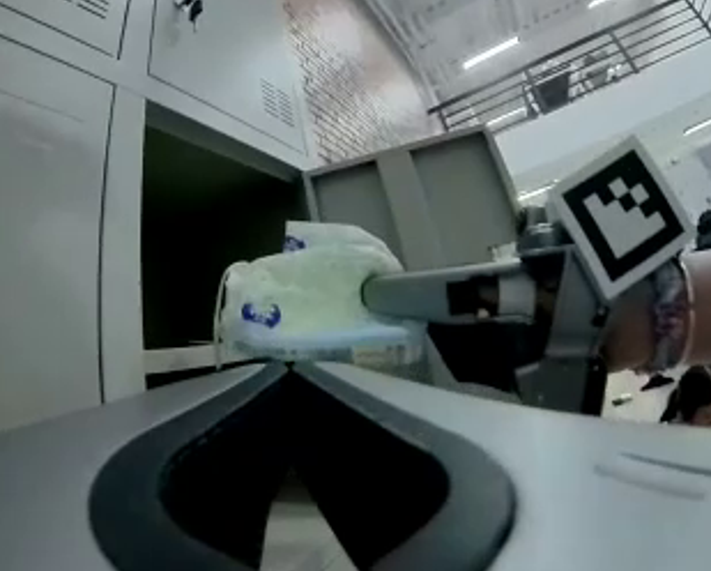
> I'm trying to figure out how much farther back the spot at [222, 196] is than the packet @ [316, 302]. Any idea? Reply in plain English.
In this image, the spot at [222, 196] is behind the packet @ [316, 302] by roughly 222 millimeters.
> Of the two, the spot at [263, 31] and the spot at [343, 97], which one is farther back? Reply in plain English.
In terms of distance to the camera, between the spot at [263, 31] and the spot at [343, 97] the larger belongs to the spot at [343, 97].
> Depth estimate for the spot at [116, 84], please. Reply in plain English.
The picture puts the spot at [116, 84] at a depth of 206 millimeters.
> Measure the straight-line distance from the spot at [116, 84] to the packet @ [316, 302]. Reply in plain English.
Going straight from the spot at [116, 84] to the packet @ [316, 302] covers 241 millimeters.
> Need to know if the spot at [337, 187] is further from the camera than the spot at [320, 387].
Yep
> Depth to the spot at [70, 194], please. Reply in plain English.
The scene depth at the spot at [70, 194] is 171 millimeters.
